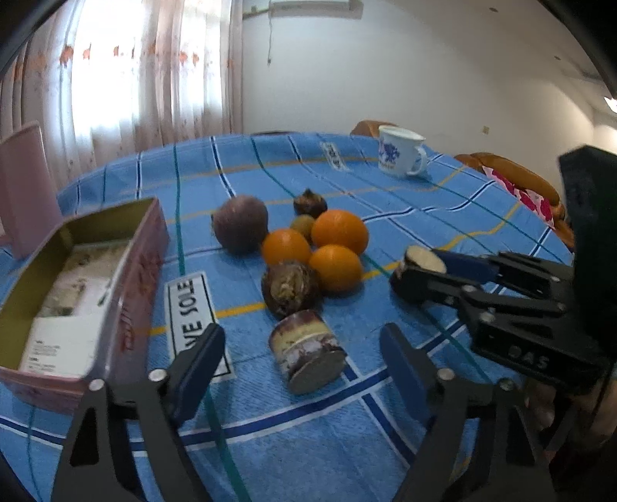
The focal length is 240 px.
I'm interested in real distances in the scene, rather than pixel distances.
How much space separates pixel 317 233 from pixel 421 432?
0.157 m

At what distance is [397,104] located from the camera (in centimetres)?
196.2

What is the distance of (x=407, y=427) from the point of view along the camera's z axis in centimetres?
9.2

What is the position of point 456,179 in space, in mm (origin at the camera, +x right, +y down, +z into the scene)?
(322, -176, 390)

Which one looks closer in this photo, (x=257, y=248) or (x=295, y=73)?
(x=257, y=248)

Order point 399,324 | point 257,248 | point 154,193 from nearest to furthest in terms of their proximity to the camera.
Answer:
point 399,324
point 257,248
point 154,193

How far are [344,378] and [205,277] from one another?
12.8 centimetres

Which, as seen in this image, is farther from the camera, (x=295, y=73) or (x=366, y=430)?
(x=295, y=73)

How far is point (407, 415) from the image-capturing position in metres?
0.097

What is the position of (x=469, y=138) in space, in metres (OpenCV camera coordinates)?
(2.026, -1.520, 1.996)

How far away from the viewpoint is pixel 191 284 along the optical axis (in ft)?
0.557

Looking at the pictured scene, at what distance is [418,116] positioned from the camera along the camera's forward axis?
1996 mm

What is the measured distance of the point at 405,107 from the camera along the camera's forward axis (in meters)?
1.962

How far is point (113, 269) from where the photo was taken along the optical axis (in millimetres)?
176

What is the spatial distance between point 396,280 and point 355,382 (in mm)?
73

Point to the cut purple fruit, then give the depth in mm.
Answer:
(306, 350), 101 mm

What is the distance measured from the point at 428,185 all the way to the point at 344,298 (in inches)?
15.02

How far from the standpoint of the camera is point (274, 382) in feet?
0.376
